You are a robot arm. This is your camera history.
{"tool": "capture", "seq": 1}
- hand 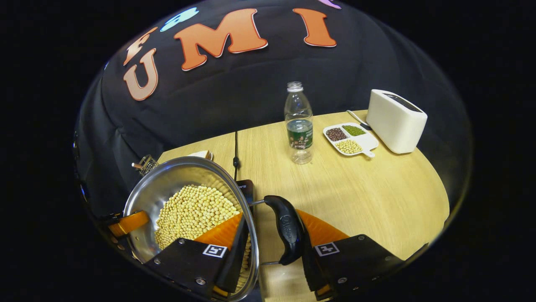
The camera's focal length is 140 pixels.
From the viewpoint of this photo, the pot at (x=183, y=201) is 19.2 cm away.
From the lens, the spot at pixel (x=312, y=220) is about 10.9 cm away.
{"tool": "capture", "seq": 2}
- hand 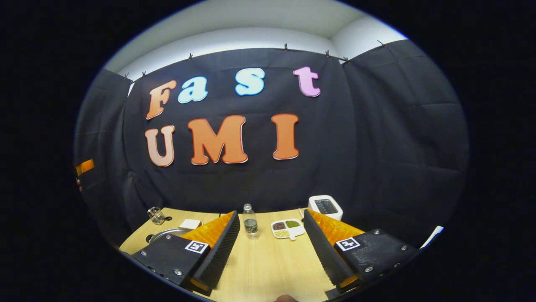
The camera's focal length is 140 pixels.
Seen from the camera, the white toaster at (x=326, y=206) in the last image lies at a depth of 49.8 cm.
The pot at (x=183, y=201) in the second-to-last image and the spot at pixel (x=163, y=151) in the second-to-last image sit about 69.7 cm from each other.
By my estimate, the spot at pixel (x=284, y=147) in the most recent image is 80.0 cm from the camera.
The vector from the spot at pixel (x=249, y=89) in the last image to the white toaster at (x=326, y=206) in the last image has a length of 82.3 cm.
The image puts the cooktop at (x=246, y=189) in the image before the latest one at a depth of 26.1 cm.
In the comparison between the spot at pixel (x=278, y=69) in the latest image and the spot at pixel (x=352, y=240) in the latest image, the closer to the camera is the spot at pixel (x=352, y=240) in the latest image.
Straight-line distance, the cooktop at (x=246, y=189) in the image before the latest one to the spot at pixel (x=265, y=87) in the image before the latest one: 45.2 cm.
